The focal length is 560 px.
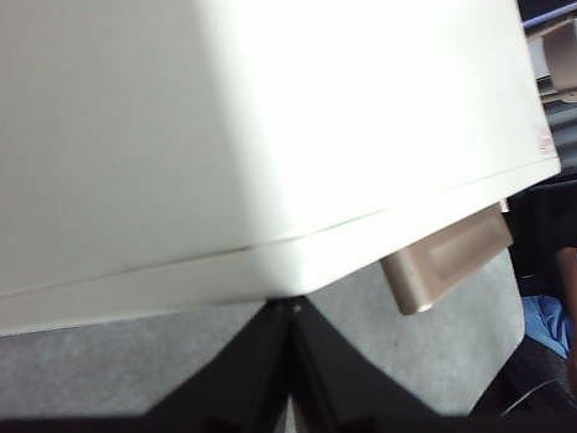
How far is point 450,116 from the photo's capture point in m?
0.203

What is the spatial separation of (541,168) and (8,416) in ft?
0.983

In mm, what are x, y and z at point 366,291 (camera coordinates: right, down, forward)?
(79, 76, 566)

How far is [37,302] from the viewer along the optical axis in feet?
0.556

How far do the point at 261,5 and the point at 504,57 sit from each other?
194 mm

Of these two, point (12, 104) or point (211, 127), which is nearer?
point (211, 127)

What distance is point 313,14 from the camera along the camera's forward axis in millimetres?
137

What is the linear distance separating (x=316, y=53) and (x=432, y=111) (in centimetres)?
6.8

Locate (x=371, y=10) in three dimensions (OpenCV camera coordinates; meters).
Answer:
(0.024, -0.060, 0.162)

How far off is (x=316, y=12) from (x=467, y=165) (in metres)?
0.101

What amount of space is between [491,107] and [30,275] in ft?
0.636

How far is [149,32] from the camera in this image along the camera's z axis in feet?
0.419

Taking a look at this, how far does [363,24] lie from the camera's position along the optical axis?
0.515ft

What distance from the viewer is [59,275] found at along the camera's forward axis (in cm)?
16.1

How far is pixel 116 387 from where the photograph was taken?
0.318 m

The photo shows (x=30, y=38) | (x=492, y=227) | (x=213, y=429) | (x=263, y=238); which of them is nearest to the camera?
(x=213, y=429)

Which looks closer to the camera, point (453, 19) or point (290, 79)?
point (290, 79)

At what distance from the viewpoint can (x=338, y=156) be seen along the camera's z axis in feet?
0.453

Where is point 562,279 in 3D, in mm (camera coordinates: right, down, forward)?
(776, 177, 1601)

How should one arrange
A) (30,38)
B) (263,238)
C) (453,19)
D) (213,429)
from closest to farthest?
(213,429) < (263,238) < (30,38) < (453,19)

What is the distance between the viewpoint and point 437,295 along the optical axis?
20.0 centimetres

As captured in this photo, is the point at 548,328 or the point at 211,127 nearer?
the point at 211,127

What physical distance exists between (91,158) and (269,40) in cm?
5.7
